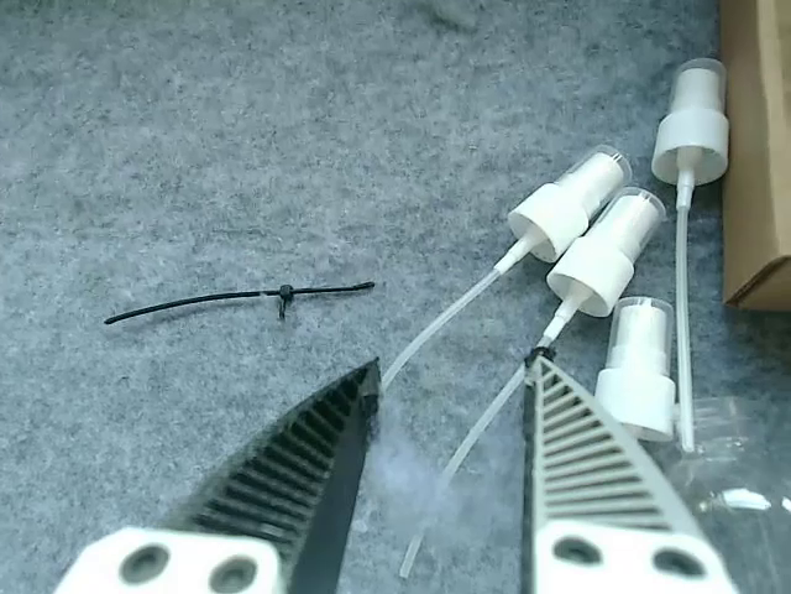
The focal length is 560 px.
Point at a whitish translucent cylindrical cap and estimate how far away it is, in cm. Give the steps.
Location: (633, 215)
Endpoints: (608, 207), (650, 236)
Size in the image = √((650 - 608)² + (236 - 207)²) = 51 px
Real size ≈ 1.6 cm
Depth = focal length · real size / size in the image = 560 · 1.6 / 51 = 17.6 cm
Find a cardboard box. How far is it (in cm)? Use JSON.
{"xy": [757, 25], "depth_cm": 16.8}
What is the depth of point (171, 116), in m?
0.261
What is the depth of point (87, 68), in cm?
28.3
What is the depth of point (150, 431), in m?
0.212
